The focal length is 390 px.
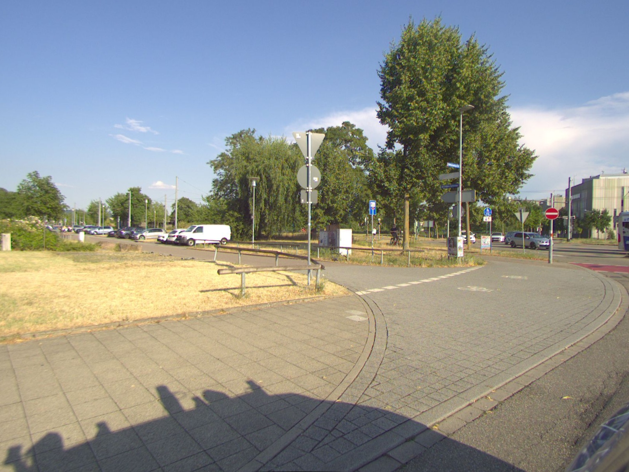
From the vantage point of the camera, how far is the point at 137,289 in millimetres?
7744

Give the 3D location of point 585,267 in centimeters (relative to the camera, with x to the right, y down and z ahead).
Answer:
(1195, 131, 1768)

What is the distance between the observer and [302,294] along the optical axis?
811 cm

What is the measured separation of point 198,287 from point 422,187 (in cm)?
1465

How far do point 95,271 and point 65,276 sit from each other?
1.39m

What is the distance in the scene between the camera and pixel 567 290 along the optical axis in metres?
10.3

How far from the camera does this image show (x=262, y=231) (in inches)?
1782

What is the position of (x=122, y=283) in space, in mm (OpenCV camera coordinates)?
(-4322, 1017, 8654)

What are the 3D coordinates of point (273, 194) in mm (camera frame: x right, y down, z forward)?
(-4144, -4074, 39211)

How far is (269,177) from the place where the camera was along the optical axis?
3814 cm

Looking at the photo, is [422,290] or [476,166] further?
[476,166]

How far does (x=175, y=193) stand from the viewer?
64.6m

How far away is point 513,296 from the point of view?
29.7ft

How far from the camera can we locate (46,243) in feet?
65.4

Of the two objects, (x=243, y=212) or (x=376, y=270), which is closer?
(x=376, y=270)

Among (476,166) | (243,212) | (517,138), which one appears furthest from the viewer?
(243,212)

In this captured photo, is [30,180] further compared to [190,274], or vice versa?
[30,180]

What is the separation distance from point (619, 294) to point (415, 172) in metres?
11.1

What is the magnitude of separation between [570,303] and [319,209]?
29.2 metres

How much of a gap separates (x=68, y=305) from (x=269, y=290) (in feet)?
12.2

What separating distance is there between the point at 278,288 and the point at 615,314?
6475 mm

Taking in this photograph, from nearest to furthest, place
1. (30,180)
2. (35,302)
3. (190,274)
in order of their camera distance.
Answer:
(35,302), (190,274), (30,180)

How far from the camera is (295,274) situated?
465 inches
